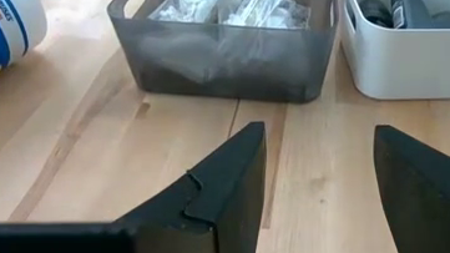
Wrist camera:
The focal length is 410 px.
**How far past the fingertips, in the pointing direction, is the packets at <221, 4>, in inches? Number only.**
11.3

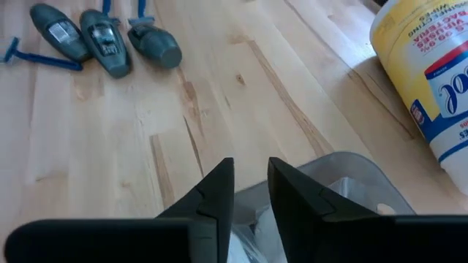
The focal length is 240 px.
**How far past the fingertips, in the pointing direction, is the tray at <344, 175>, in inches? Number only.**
2.1

